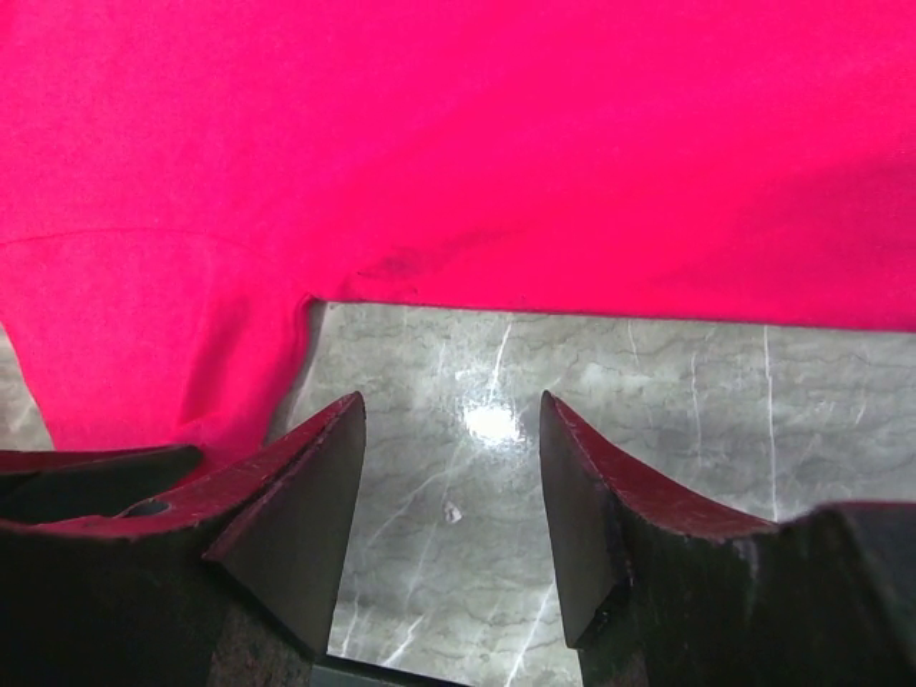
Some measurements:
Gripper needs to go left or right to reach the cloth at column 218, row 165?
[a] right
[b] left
[b] left
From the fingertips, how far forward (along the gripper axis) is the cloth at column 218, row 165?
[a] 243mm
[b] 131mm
[b] 131mm
